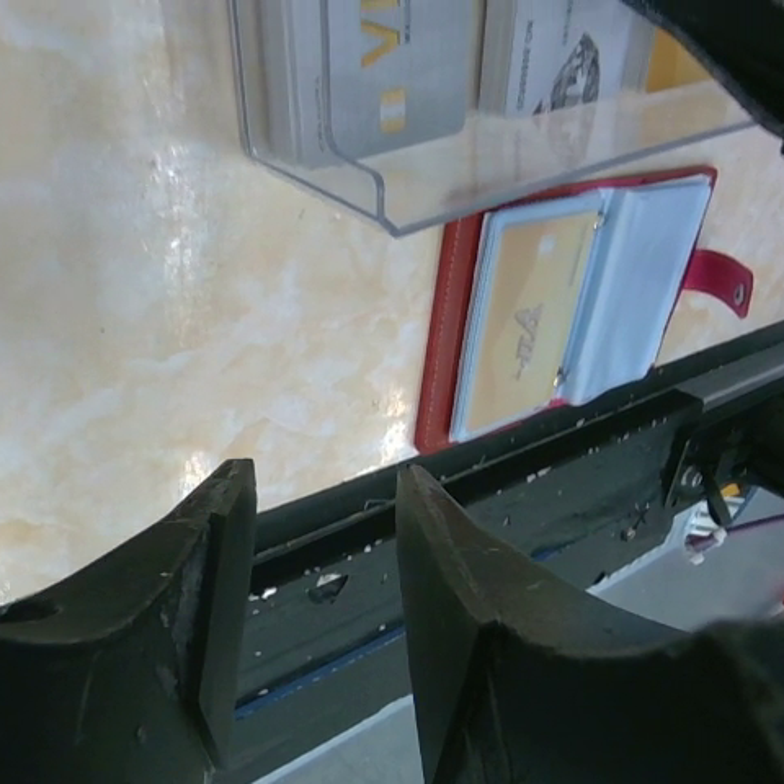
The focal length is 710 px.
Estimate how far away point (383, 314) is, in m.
0.247
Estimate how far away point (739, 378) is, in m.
0.437
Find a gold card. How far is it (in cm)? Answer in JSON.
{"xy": [546, 245], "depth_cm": 26.4}
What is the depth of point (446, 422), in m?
0.287
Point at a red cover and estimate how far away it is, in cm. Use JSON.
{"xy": [714, 276], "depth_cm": 33.1}
